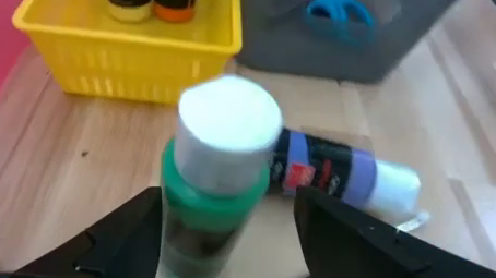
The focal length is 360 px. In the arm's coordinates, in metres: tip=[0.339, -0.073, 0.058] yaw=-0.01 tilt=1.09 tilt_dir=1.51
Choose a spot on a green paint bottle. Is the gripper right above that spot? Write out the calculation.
Green paint bottle: at (213, 188)
Where the gripper would land: (234, 203)
Offset right in the image ≈ -0.008 m
Offset up in the image ≈ -0.005 m, after correcting for the viewing angle (in raw pixels, the point is above the landing spot)
Image right, in the arm's axes = (cos(yaw), sin(yaw)) = (cos(-0.01), sin(-0.01)) = (1.000, -0.010)
Image up, in the arm's axes = (-sin(yaw), cos(yaw)) = (0.010, 1.000)
Move = offset right * image right + offset up * image up = -0.008 * (1.000, -0.010) + (-0.005) * (0.010, 1.000) = (-0.008, -0.005) m
Goal = tip + move = (0.339, -0.073) + (-0.008, -0.005) = (0.331, -0.078) m
Distance to move = sqrt((-0.008)^2 + (-0.005)^2) = 0.009 m
Lined up (within 0.02 m)? 0.009 < 0.02, so yes
